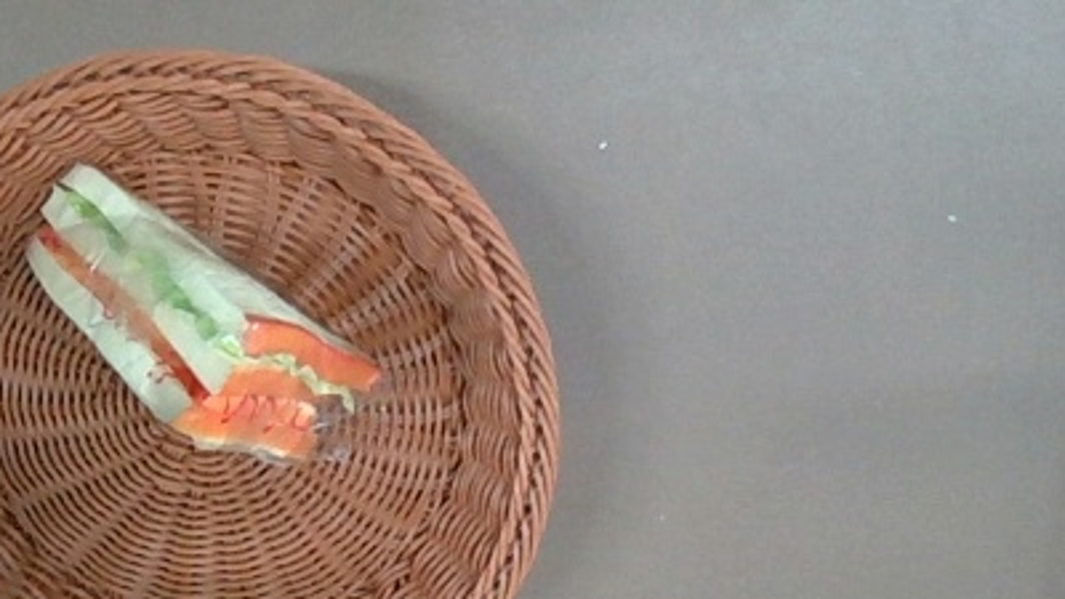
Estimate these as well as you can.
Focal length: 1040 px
1. Would rotating the camera to the left push the sandwich near (198, 342) further from the centre of view?
No.
2. Scanning sideways across the image, starting from which edge, right or left, would the sandwich near (198, 342) turn up sooner?
Left.
